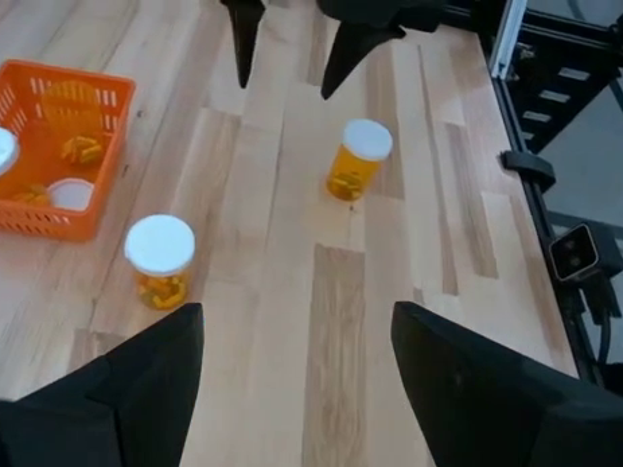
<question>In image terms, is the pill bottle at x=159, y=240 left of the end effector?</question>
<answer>yes</answer>
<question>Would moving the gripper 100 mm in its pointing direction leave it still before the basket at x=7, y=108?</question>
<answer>yes</answer>
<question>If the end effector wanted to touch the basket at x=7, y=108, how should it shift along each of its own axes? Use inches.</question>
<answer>left 9.0 in, up 1.6 in, forward 11.4 in</answer>
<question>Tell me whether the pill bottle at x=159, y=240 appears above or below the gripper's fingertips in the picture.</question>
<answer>above</answer>
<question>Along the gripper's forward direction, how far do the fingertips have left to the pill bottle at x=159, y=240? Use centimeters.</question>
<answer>approximately 17.5 cm</answer>
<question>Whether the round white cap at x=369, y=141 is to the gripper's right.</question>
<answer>yes</answer>
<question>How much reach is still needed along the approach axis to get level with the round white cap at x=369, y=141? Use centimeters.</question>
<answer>approximately 28.8 cm</answer>
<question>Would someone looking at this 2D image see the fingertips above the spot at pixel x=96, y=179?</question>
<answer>no</answer>
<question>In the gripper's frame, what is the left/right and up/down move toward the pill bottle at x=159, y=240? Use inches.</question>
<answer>left 3.1 in, down 1.6 in</answer>
